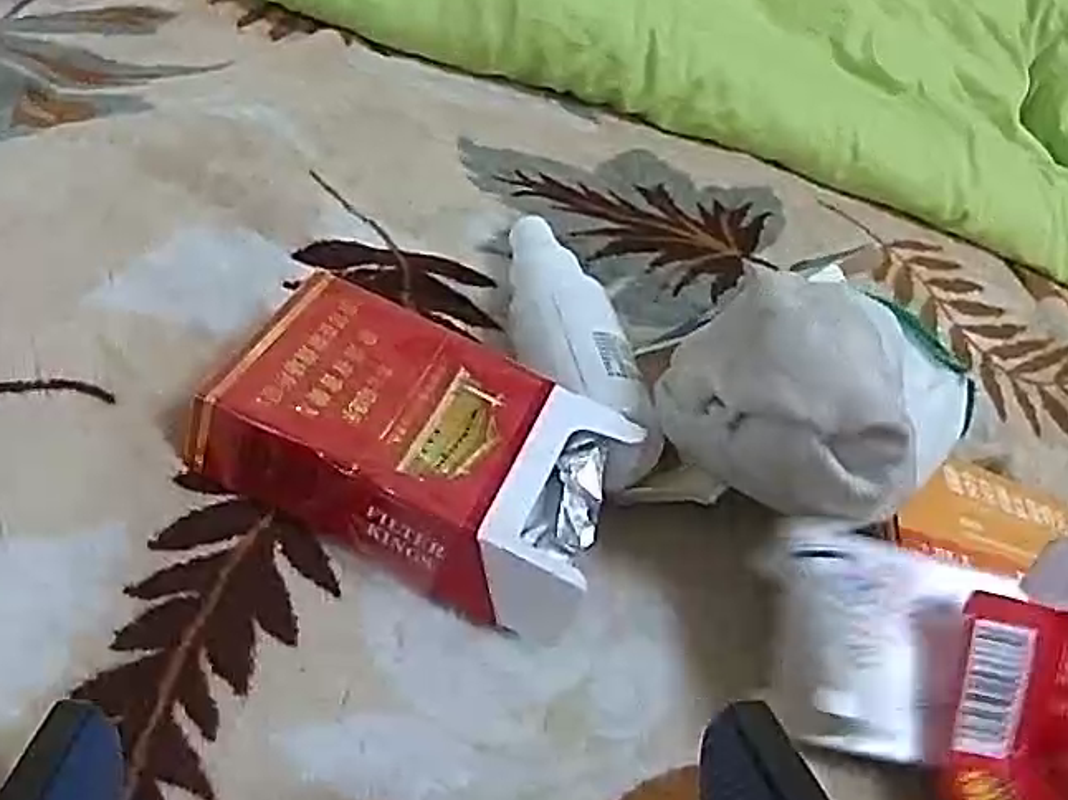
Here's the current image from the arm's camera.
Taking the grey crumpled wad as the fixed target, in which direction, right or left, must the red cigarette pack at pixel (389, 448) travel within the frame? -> Right.
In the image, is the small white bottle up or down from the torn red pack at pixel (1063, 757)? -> Up.
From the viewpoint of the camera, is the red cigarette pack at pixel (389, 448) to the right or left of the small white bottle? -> Left.
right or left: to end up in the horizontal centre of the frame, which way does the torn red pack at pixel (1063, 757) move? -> Left.
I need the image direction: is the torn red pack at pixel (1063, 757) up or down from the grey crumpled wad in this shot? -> Down.
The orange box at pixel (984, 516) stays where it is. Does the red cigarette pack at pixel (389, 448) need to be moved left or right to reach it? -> Right.
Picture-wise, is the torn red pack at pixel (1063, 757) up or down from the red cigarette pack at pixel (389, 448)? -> Down.
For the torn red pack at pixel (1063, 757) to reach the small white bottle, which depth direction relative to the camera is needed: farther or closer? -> Farther.
